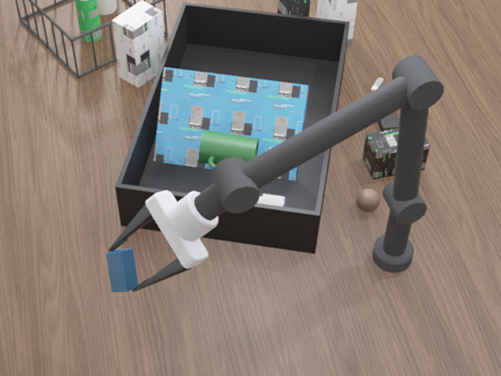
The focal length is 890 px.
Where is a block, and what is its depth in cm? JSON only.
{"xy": [122, 270], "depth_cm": 148.6}
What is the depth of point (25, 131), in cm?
198.5
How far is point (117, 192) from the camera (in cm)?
173.0
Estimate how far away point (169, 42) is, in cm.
201.1
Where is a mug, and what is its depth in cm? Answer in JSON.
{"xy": [225, 147], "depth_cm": 178.7}
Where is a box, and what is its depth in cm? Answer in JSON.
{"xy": [225, 113], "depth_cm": 184.9}
